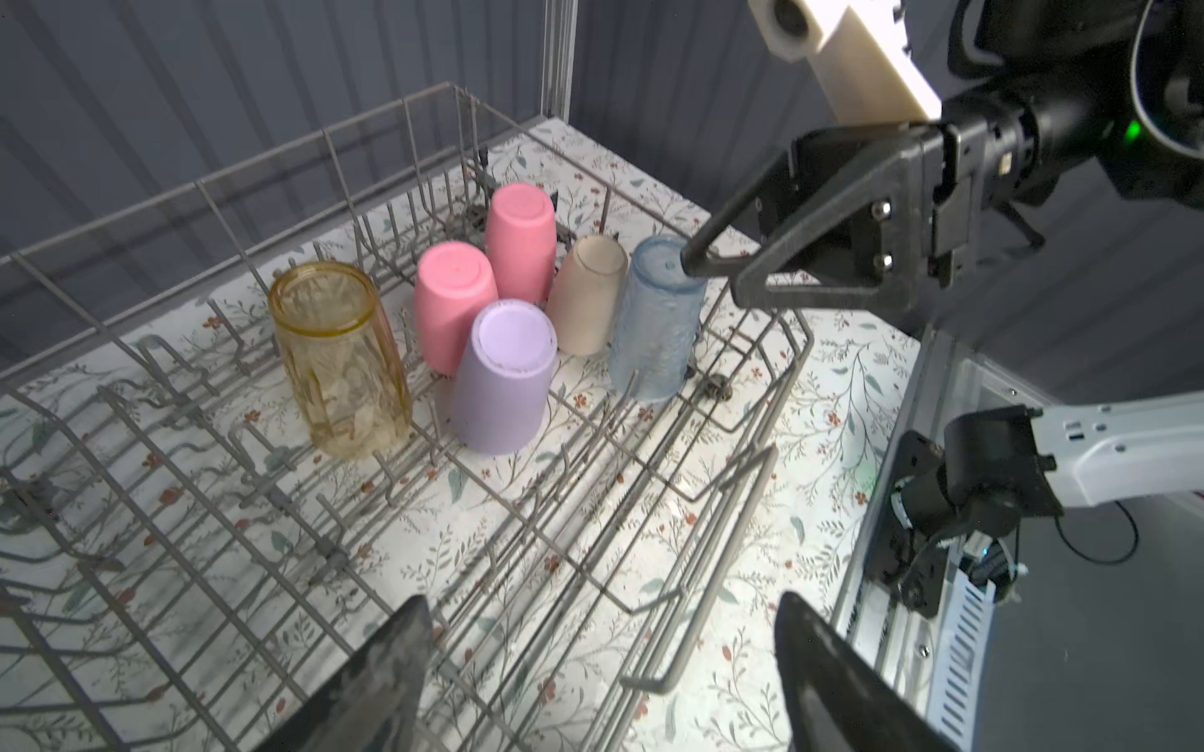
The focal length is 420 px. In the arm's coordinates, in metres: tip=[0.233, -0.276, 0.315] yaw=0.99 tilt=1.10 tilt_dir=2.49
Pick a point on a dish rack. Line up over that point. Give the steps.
Dish rack: at (211, 557)
Going straight down, the gripper lands at: (548, 681)
Gap right in the image ≈ -0.277 m
Gap up in the image ≈ 0.080 m
Image right, in the arm's axes = (cos(yaw), sin(yaw)) = (cos(0.99), sin(0.99)) = (0.549, 0.836)
Image up, in the arm's axes = (-sin(yaw), cos(yaw)) = (-0.836, 0.549)
Move = gap right × image right + gap up × image up = -0.277 × (0.549, 0.836) + 0.080 × (-0.836, 0.549) = (-0.219, -0.188) m
Target = tip + move = (0.233, -0.276) + (-0.219, -0.188) = (0.014, -0.464) m
Length of the move = √((-0.219)² + (-0.188)²) = 0.289 m
Already lined up (within 0.02 m)? 0.289 ≥ 0.02, so no
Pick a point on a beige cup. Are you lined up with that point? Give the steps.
Beige cup: at (583, 301)
Going straight down, the gripper lands at: (548, 681)
Gap right in the image ≈ 0.012 m
Gap up in the image ≈ 0.272 m
Image right, in the arm's axes = (cos(yaw), sin(yaw)) = (cos(0.99), sin(0.99)) = (0.549, 0.836)
Image up, in the arm's axes = (-sin(yaw), cos(yaw)) = (-0.836, 0.549)
Move = gap right × image right + gap up × image up = 0.012 × (0.549, 0.836) + 0.272 × (-0.836, 0.549) = (-0.221, 0.159) m
Target = tip + move = (0.233, -0.276) + (-0.221, 0.159) = (0.012, -0.117) m
Length of the move = √((-0.221)² + 0.159²) = 0.272 m
Lined up (within 0.02 m)? 0.272 ≥ 0.02, so no
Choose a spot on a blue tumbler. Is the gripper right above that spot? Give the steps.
Blue tumbler: at (662, 296)
Going straight down, the gripper lands at: (548, 681)
Gap right in the image ≈ 0.070 m
Gap up in the image ≈ 0.231 m
Image right, in the arm's axes = (cos(yaw), sin(yaw)) = (cos(0.99), sin(0.99)) = (0.549, 0.836)
Image up, in the arm's axes = (-sin(yaw), cos(yaw)) = (-0.836, 0.549)
Move = gap right × image right + gap up × image up = 0.070 × (0.549, 0.836) + 0.231 × (-0.836, 0.549) = (-0.155, 0.185) m
Target = tip + move = (0.233, -0.276) + (-0.155, 0.185) = (0.078, -0.091) m
Length of the move = √((-0.155)² + 0.185²) = 0.241 m
Lined up (within 0.02 m)? 0.241 ≥ 0.02, so no
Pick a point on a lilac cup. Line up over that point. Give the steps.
Lilac cup: at (508, 366)
Going straight down, the gripper lands at: (548, 681)
Gap right in the image ≈ -0.043 m
Gap up in the image ≈ 0.160 m
Image right, in the arm's axes = (cos(yaw), sin(yaw)) = (cos(0.99), sin(0.99)) = (0.549, 0.836)
Image up, in the arm's axes = (-sin(yaw), cos(yaw)) = (-0.836, 0.549)
Move = gap right × image right + gap up × image up = -0.043 × (0.549, 0.836) + 0.160 × (-0.836, 0.549) = (-0.157, 0.052) m
Target = tip + move = (0.233, -0.276) + (-0.157, 0.052) = (0.076, -0.224) m
Length of the move = √((-0.157)² + 0.052²) = 0.165 m
Already lined up (within 0.02 m)? 0.165 ≥ 0.02, so no
